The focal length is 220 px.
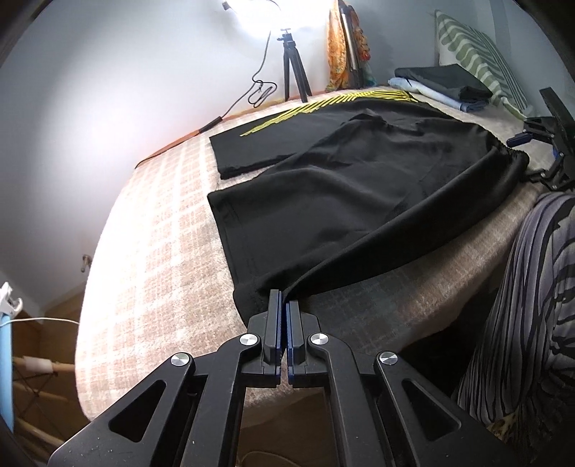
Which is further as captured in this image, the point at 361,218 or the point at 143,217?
the point at 143,217

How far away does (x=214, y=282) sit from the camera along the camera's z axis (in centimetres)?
16.7

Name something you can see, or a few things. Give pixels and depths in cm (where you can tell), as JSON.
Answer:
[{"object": "checked bed cover", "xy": [151, 230], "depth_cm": 24.1}, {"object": "striped pillow", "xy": [478, 60]}, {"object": "small tripod", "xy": [297, 67], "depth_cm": 43.5}]

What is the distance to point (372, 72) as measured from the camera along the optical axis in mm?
534

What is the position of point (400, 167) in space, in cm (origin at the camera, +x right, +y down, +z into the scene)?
(12.8, -7.7, 20.8)

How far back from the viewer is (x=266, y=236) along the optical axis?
18.2 cm

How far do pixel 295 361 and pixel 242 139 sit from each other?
0.354 meters

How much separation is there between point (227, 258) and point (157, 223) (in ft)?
0.451

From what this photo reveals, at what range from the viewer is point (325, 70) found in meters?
0.511

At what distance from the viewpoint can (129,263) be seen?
0.210m

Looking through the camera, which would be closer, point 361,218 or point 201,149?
point 361,218

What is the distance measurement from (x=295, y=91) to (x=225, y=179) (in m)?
0.420

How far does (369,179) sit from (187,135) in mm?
511

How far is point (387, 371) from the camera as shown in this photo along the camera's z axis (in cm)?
5.7

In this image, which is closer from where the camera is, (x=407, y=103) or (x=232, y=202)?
(x=232, y=202)

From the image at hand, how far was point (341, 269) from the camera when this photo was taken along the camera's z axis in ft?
0.431

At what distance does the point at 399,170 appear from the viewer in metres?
0.206

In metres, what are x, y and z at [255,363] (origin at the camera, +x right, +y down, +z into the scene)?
(-0.010, 0.045, 0.070)
